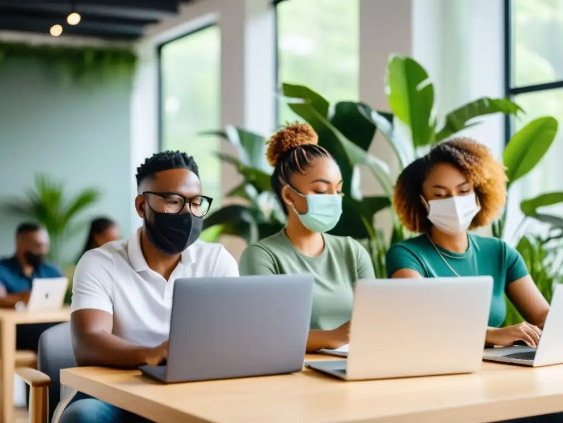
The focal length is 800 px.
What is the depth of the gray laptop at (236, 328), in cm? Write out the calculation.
Edges: (139, 367), (304, 360)
Real size ≈ 34.0 cm
Apparent size = √((304 - 139)² + (367 - 360)²) = 165 px
Distance = focal length × real size / apparent size = 800 × 34.0 / 165 = 164.8 cm
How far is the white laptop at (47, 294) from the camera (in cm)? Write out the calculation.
Edges: (27, 309), (67, 277)
Real size ≈ 27.2 cm
Apparent size = √((67 - 27)² + (309 - 277)²) = 51 px
Distance = focal length × real size / apparent size = 800 × 27.2 / 51 = 426.7 cm
